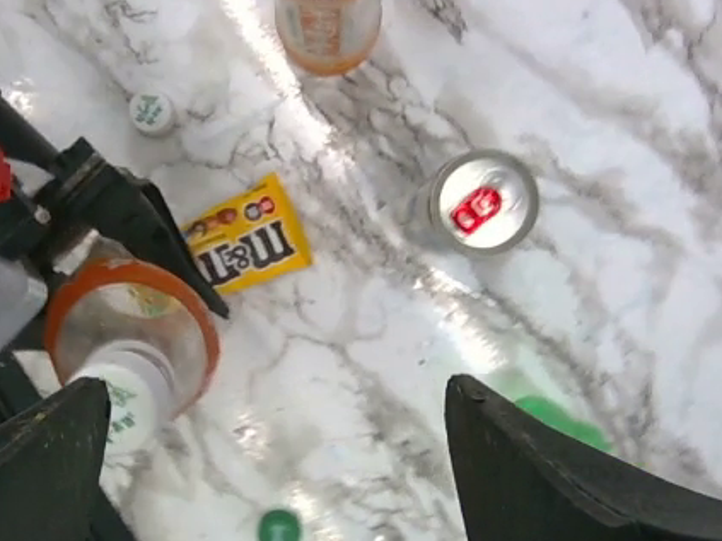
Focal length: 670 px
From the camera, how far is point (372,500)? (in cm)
Roughly 46.3 cm from the viewpoint.
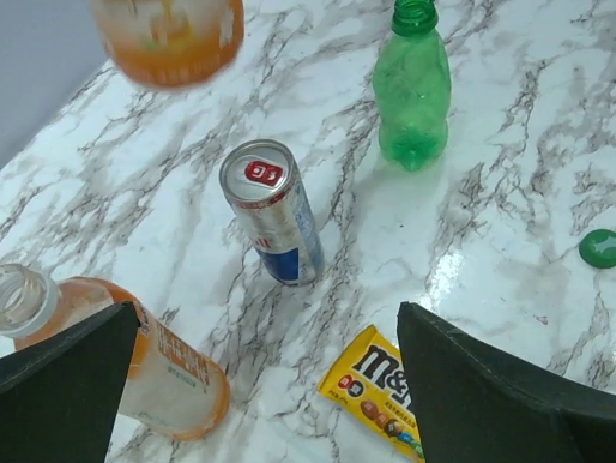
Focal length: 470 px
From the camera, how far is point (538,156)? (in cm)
Roughly 43.4 cm from the viewpoint.
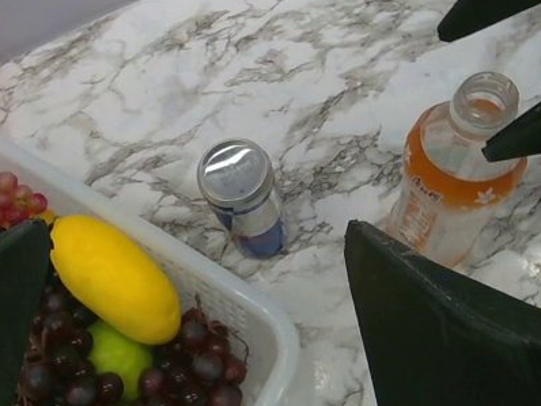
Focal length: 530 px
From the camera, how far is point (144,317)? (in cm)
Roughly 37.3 cm from the viewpoint.
